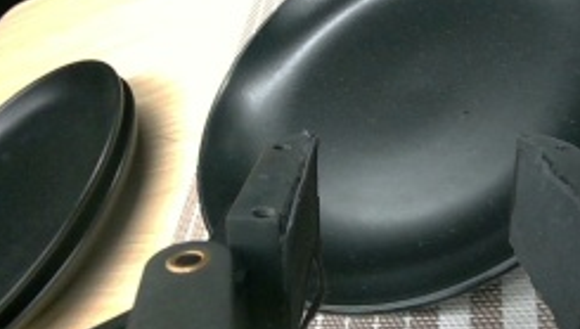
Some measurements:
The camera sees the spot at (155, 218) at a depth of 308 millimetres.
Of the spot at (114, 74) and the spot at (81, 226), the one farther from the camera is the spot at (114, 74).
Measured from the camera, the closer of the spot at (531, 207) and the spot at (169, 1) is the spot at (531, 207).
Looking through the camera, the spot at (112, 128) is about 313 millimetres away.
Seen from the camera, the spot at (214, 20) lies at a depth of 398 millimetres.
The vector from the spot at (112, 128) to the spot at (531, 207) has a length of 268 millimetres.
